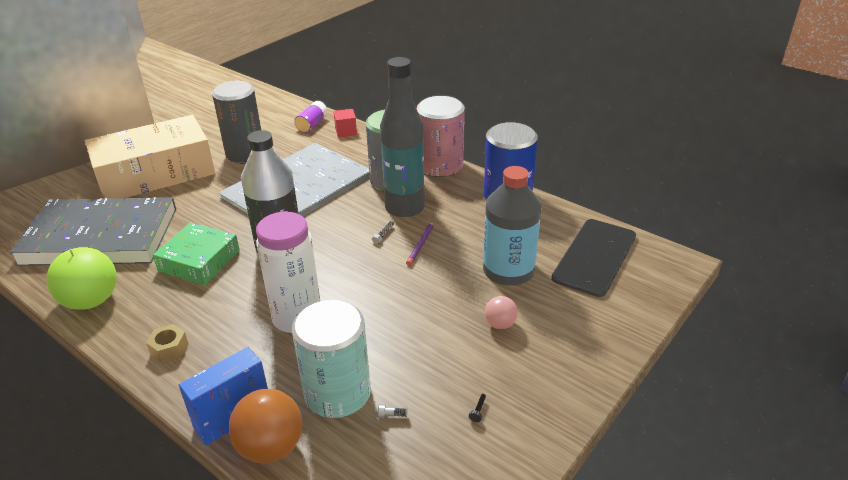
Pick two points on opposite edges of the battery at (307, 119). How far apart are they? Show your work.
True size ≈ 6.5 cm
Endpoints: (297, 128), (324, 106)
Apparent size = √((324 − 297)² + (128 − 106)²) = 35 px
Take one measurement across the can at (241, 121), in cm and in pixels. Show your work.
True size ≈ 6.3 cm
Endpoints: (219, 126), (258, 118)
Apparent size = √((258 − 219)² + (126 − 118)²) = 40 px
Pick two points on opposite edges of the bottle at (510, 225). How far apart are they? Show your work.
True size ≈ 6.6 cm
Endpoints: (485, 223), (538, 228)
Apparent size = √((538 − 485)² + (228 − 223)²) = 53 px
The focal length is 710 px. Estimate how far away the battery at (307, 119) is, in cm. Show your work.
Depth = focal length × true size / apparent size = 710 × 6.5 / 35 = 131.9 cm
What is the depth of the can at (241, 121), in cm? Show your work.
Depth = focal length × true size / apparent size = 710 × 6.3 / 40 = 111.8 cm
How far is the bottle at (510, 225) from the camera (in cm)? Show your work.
Depth = focal length × true size / apparent size = 710 × 6.6 / 53 = 88.4 cm
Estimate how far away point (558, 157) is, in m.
2.760
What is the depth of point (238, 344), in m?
0.848
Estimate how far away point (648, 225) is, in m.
2.400
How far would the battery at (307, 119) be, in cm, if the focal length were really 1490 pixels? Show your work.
Depth = focal length × true size / apparent size = 1490 × 6.5 / 35 = 276.7 cm
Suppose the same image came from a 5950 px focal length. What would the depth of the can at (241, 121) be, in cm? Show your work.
Depth = focal length × true size / apparent size = 5950 × 6.3 / 40 = 937.1 cm
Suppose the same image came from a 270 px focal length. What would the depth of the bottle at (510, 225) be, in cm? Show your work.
Depth = focal length × true size / apparent size = 270 × 6.6 / 53 = 33.6 cm
